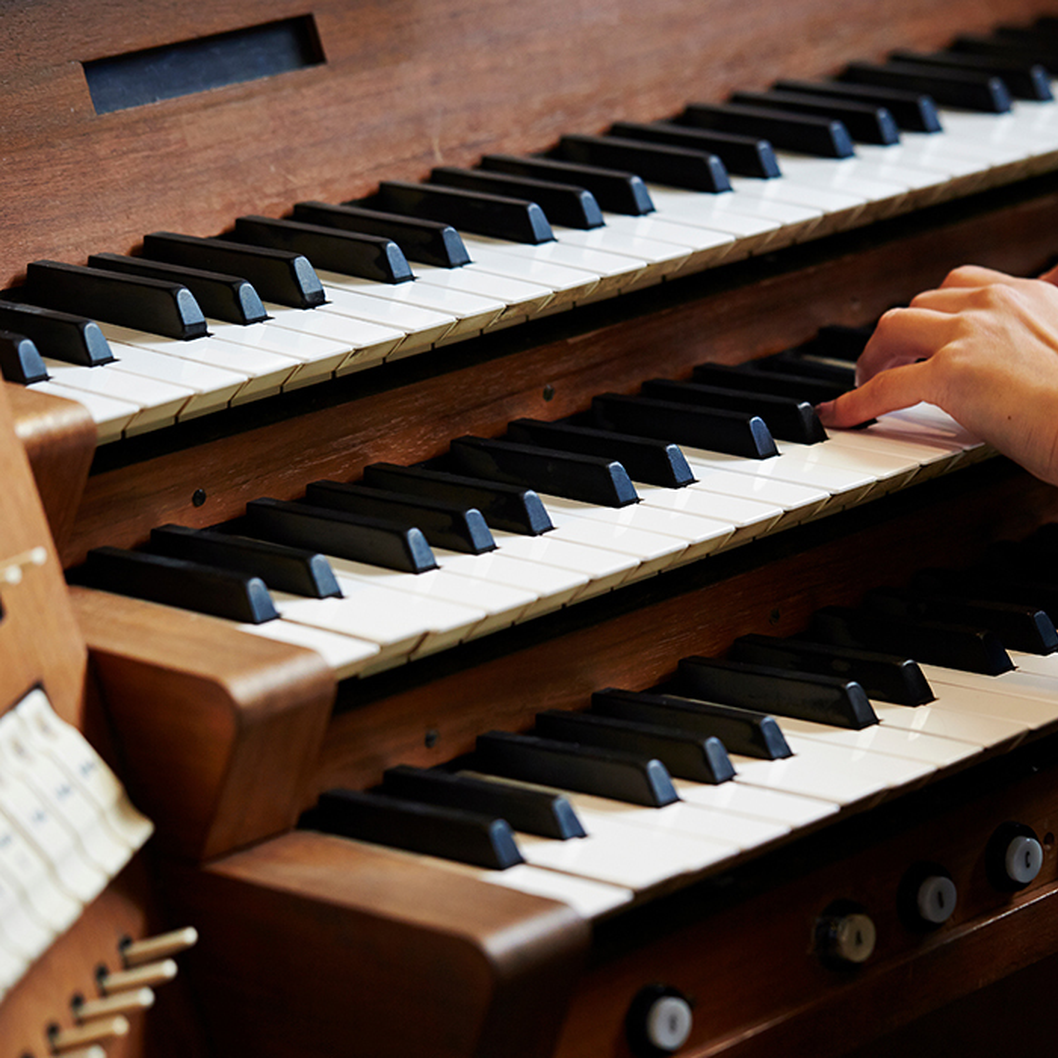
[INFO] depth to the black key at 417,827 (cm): 113.2
